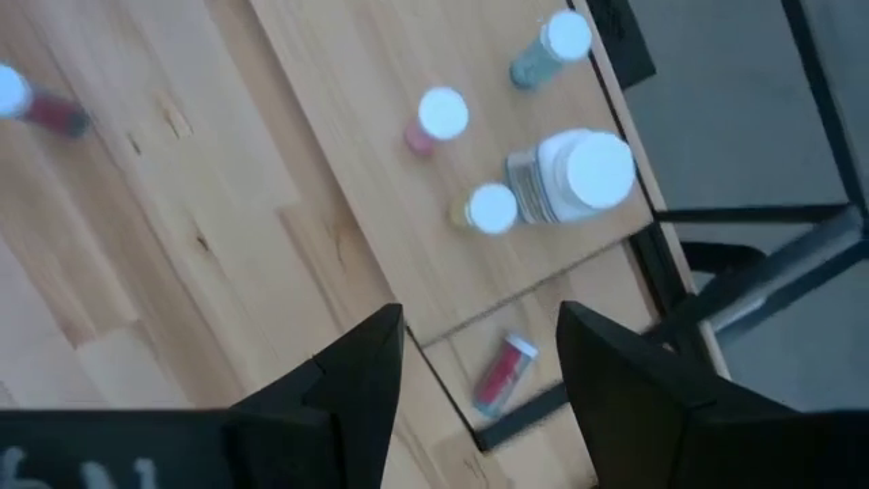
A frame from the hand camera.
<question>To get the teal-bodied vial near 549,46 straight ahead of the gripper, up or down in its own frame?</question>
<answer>up</answer>
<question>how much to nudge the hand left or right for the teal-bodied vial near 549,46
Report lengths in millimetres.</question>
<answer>49 millimetres right</answer>
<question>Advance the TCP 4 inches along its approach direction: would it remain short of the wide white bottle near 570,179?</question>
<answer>yes</answer>
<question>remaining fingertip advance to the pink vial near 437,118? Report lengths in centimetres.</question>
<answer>roughly 13.9 centimetres</answer>
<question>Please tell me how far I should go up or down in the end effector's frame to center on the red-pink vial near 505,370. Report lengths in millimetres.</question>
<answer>152 millimetres down</answer>
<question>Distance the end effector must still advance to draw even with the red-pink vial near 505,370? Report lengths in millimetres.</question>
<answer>roughly 188 millimetres</answer>
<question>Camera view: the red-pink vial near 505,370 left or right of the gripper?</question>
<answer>right</answer>
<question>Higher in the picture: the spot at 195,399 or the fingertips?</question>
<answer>the fingertips</answer>
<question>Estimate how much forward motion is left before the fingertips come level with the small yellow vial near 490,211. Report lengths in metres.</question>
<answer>roughly 0.131 metres</answer>
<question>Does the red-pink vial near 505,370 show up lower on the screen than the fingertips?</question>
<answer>yes</answer>
